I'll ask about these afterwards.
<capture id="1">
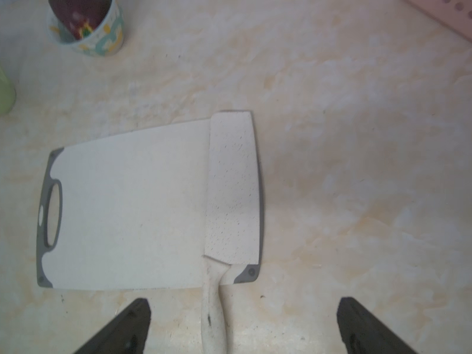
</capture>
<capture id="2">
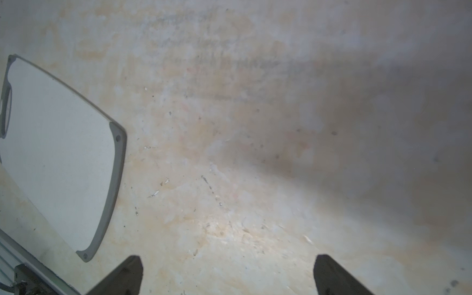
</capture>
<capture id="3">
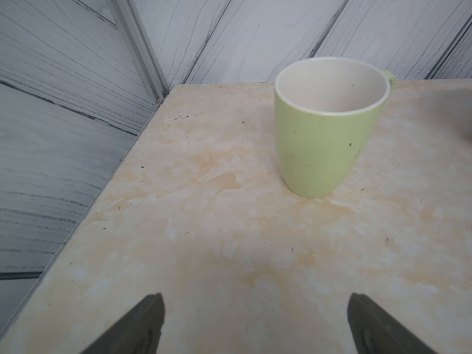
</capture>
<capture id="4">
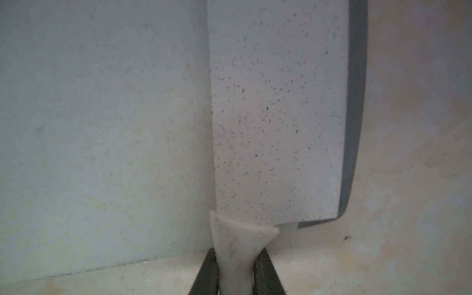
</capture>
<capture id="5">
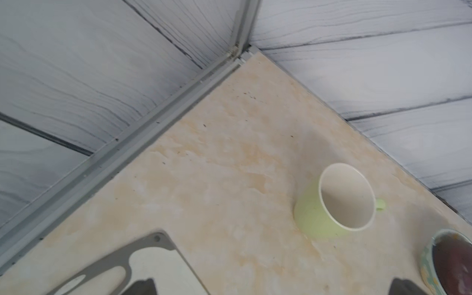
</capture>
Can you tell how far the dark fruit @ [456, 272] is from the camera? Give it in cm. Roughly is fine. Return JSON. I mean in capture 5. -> {"result_cm": 33}
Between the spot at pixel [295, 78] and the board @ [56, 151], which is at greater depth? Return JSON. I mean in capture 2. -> {"result": "board @ [56, 151]"}
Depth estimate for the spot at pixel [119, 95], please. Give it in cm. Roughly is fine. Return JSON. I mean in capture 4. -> {"result_cm": 8}
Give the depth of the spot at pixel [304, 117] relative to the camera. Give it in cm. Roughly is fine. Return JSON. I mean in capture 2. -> {"result_cm": 14}
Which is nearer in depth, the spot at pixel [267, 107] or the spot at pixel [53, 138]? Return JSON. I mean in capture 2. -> {"result": "spot at pixel [267, 107]"}
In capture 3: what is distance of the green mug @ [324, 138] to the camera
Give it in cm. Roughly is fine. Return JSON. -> {"result_cm": 14}
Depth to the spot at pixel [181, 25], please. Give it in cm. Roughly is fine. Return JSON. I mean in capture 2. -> {"result_cm": 18}
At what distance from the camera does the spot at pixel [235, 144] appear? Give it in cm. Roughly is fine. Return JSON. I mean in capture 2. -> {"result_cm": 16}
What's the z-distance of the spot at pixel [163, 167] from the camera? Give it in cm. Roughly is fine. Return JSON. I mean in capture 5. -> {"result_cm": 36}
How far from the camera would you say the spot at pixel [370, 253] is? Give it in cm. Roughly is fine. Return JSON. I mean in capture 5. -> {"result_cm": 38}
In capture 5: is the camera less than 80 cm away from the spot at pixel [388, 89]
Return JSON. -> {"result": true}
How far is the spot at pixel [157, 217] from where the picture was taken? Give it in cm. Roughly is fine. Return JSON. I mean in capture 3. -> {"result_cm": 21}
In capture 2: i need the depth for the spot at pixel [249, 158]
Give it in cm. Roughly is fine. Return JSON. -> {"result_cm": 16}
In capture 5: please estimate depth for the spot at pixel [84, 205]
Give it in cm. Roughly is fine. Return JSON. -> {"result_cm": 32}
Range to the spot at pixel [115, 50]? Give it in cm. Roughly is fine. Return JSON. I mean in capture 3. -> {"result_cm": 35}
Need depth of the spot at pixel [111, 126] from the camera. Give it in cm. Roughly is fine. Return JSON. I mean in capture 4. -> {"result_cm": 8}
